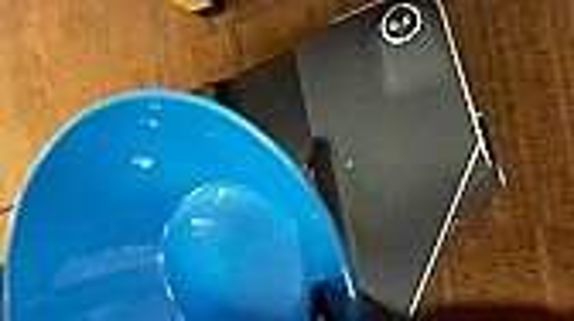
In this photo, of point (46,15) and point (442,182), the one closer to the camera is point (442,182).
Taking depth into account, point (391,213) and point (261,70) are 37.1 centimeters apart.
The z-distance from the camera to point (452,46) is 41.2 centimeters.
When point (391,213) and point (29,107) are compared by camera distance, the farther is point (29,107).
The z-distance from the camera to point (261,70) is 61.8 centimeters.
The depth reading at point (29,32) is 147.8 centimeters.
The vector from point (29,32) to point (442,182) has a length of 190.9 centimeters.
